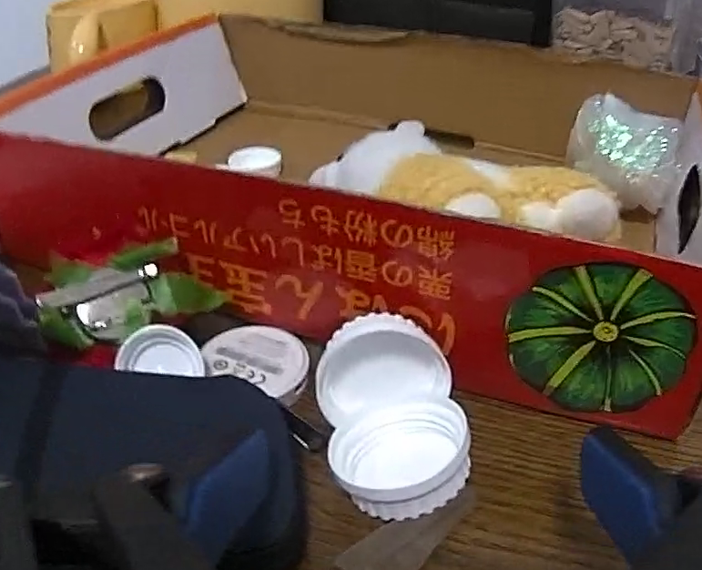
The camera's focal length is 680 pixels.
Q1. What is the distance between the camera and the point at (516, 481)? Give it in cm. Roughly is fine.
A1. Roughly 20 cm.

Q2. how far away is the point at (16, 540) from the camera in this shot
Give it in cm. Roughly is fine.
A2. Approximately 7 cm.

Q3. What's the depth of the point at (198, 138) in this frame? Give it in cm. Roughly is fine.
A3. That's 43 cm.

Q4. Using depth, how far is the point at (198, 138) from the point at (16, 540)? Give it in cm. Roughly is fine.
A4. 38 cm or so.

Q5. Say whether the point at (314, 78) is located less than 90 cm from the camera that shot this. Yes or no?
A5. Yes

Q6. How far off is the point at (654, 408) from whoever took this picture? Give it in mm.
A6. Somewhere near 204 mm.

